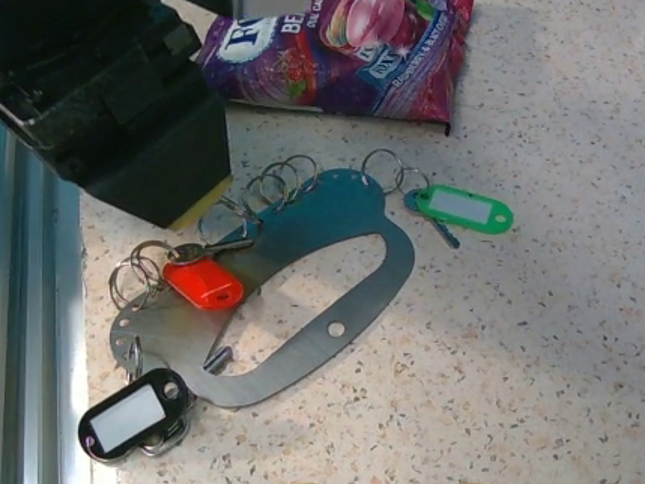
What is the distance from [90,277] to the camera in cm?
28.8

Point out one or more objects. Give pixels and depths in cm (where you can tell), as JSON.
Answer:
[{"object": "black tag", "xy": [134, 414], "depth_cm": 22.7}, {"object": "red key", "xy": [205, 283], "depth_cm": 25.8}, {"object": "green tag", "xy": [463, 209], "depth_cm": 29.4}, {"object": "purple snack packet", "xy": [349, 38], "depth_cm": 35.0}, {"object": "keyring", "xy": [304, 290]}]

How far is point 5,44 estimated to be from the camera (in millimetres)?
173

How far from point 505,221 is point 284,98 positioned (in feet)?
0.469

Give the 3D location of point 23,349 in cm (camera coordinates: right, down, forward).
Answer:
(-13.2, 4.8, 27.1)

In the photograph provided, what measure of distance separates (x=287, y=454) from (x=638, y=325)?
16.1 centimetres

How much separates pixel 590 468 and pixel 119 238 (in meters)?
0.239

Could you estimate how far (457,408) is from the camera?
0.229 m

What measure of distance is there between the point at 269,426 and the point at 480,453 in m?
0.084

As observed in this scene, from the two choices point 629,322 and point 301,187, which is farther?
point 301,187

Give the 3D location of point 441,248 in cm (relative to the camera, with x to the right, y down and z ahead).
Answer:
(5.8, 0.3, 28.2)

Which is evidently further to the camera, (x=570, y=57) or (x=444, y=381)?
(x=570, y=57)

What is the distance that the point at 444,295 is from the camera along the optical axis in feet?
0.868

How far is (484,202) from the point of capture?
0.295 metres

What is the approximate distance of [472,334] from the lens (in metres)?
0.250

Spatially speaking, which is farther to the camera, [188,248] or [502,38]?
[502,38]

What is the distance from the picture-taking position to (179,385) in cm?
22.9

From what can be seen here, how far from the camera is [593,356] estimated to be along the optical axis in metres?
0.238
